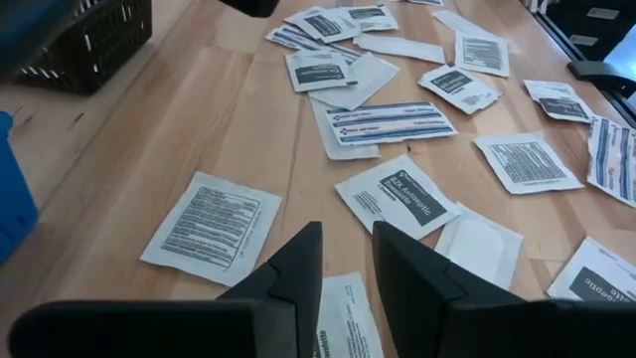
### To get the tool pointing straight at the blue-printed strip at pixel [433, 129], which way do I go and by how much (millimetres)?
right: 72 / up: 11

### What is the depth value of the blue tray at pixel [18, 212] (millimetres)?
139

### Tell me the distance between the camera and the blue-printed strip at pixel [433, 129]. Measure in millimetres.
233

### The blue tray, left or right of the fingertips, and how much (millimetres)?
left: 142

